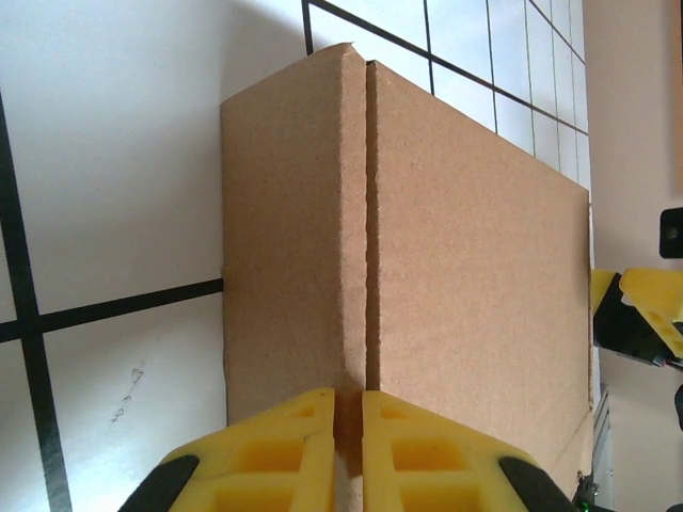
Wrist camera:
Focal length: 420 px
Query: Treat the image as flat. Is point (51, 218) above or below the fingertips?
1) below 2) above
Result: 2
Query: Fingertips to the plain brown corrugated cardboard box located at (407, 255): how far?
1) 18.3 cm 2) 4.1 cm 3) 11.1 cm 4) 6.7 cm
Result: 2
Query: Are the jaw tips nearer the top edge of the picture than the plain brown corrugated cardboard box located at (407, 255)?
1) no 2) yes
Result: 1
